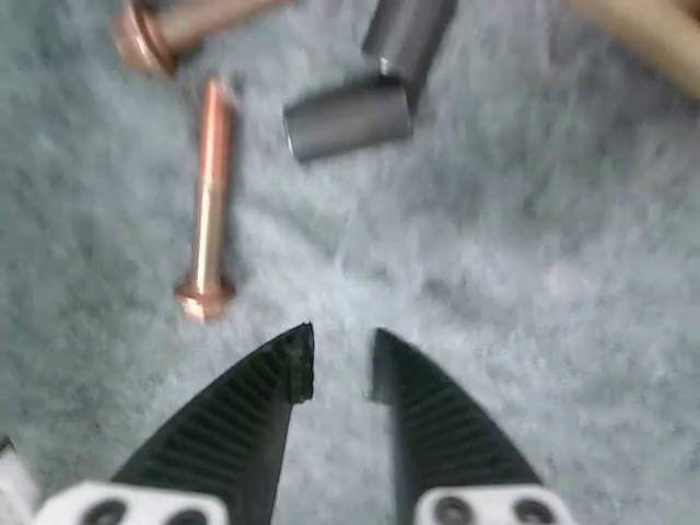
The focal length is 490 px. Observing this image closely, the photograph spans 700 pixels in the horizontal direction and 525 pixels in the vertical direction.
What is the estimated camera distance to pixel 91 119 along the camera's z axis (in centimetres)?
14.9

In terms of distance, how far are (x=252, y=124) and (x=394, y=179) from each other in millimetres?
47

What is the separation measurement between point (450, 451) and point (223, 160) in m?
0.10

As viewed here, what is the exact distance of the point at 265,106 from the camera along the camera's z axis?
14.8cm

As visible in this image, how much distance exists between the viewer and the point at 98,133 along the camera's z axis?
15.1 cm

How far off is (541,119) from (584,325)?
0.08 meters

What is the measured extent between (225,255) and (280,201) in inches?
1.07

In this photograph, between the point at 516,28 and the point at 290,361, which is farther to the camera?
the point at 516,28

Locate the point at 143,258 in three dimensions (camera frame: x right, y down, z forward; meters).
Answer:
(-0.074, -0.002, 0.169)

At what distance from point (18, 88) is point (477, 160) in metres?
0.14

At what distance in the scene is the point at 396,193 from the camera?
15.9cm

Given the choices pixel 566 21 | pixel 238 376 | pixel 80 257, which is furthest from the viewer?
pixel 80 257

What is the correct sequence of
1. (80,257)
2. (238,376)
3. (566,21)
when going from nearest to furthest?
(238,376), (566,21), (80,257)

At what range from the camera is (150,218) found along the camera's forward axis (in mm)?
162

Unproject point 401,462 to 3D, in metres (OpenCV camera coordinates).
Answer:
(0.007, 0.035, 0.087)

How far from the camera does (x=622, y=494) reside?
213 millimetres

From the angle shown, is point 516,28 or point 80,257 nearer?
point 516,28

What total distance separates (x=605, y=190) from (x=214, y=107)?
0.12 m

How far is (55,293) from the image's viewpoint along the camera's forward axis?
0.17m

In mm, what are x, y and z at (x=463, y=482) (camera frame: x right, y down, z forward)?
(17, 36, 81)

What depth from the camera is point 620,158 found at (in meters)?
0.15

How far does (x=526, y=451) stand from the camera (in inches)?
8.06

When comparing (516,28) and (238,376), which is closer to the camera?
(238,376)
